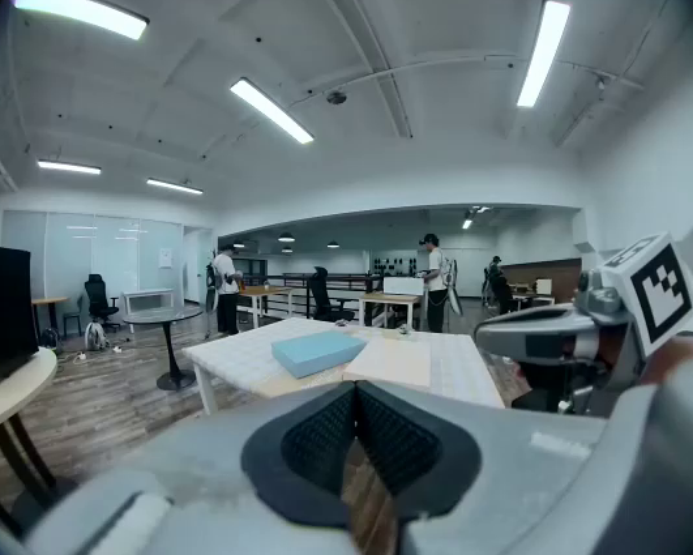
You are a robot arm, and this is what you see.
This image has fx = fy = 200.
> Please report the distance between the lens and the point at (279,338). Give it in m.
0.961m.
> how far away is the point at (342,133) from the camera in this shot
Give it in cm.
306.3cm.
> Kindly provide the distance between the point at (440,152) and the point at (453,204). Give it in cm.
87.9cm.
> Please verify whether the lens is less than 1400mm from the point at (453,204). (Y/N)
N.
